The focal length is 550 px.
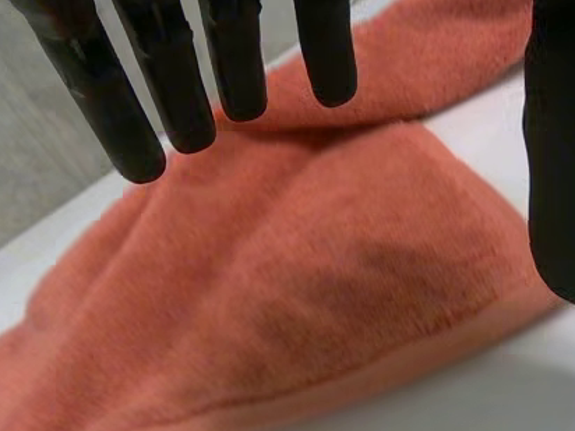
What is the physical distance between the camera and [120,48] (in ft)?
2.273

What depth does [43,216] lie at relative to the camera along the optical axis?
26.32 inches

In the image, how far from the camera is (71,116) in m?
0.676

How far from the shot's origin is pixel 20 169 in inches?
25.76

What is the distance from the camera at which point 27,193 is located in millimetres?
661
